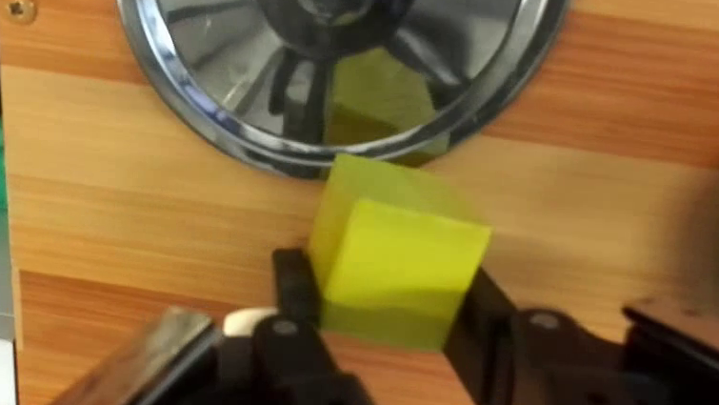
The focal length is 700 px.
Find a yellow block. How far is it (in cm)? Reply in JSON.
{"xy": [396, 272], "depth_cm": 14.6}
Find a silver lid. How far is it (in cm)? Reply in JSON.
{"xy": [337, 105], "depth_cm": 16.9}
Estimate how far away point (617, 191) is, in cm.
17.2
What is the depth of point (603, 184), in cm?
17.2
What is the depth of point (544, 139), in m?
0.17
